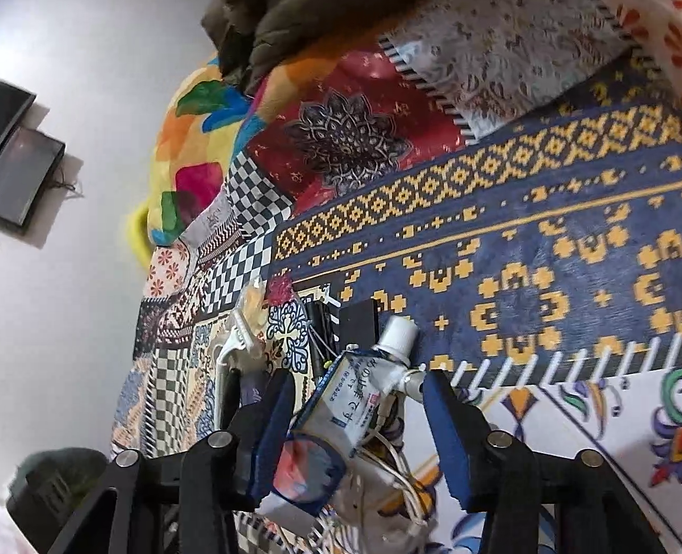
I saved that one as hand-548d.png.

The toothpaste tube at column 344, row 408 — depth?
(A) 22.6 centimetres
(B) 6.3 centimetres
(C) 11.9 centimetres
(C) 11.9 centimetres
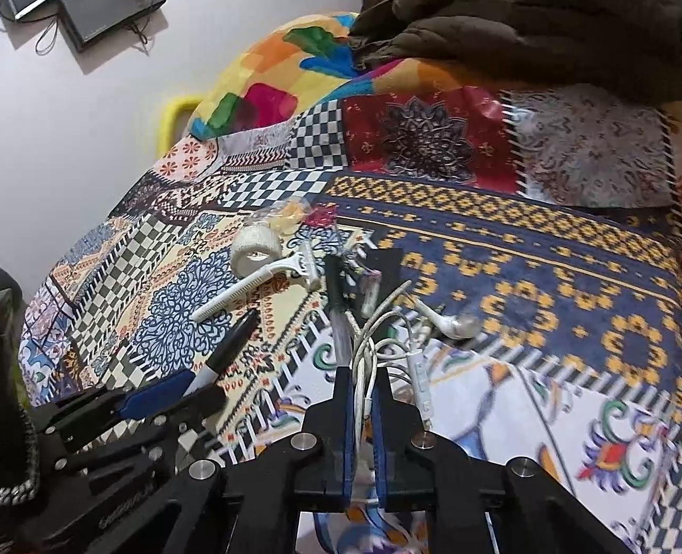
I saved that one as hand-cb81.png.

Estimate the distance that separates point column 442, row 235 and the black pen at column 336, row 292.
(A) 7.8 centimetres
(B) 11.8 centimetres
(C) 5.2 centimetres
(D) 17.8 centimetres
(A) 7.8 centimetres
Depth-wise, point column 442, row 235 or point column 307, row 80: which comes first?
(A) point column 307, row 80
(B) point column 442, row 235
(B) point column 442, row 235
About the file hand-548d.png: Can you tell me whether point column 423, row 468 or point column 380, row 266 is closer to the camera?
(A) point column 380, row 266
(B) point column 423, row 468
(B) point column 423, row 468
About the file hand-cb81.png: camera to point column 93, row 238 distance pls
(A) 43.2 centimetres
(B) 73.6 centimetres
(A) 43.2 centimetres
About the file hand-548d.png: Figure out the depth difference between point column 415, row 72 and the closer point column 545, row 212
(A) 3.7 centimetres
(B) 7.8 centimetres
(B) 7.8 centimetres
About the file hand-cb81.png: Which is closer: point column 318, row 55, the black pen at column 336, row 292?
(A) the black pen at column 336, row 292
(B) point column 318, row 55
(A) the black pen at column 336, row 292
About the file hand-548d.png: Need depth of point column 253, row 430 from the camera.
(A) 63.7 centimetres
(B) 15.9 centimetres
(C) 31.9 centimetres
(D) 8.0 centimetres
(D) 8.0 centimetres
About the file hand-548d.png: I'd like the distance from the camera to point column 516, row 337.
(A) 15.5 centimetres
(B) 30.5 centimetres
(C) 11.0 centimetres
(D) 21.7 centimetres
(C) 11.0 centimetres
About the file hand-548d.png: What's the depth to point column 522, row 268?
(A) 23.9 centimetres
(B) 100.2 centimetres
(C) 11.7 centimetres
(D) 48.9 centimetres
(C) 11.7 centimetres
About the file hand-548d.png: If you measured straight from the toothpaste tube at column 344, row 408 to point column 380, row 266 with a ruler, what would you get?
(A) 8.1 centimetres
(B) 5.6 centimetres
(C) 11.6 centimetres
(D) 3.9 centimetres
(A) 8.1 centimetres
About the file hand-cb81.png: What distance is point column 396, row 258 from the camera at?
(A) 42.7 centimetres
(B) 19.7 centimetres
(B) 19.7 centimetres
